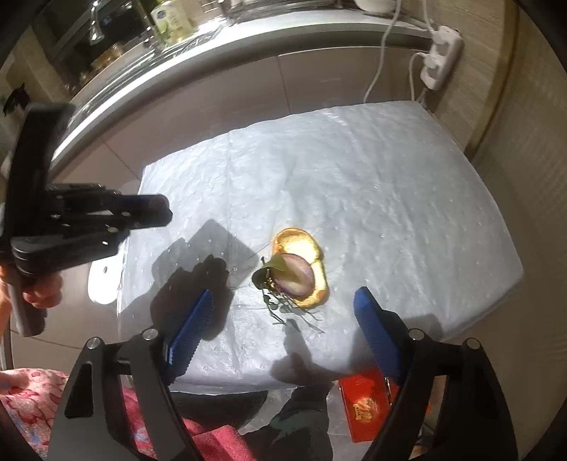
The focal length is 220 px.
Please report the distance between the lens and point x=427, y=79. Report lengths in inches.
approximately 12.0 inches

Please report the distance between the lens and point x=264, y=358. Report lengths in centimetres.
approximately 19.5 centimetres

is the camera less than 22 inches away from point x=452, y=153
yes

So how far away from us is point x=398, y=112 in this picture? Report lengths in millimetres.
approximately 317 millimetres

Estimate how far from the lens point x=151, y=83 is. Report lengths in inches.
approximately 11.5 inches

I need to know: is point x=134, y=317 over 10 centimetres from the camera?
yes

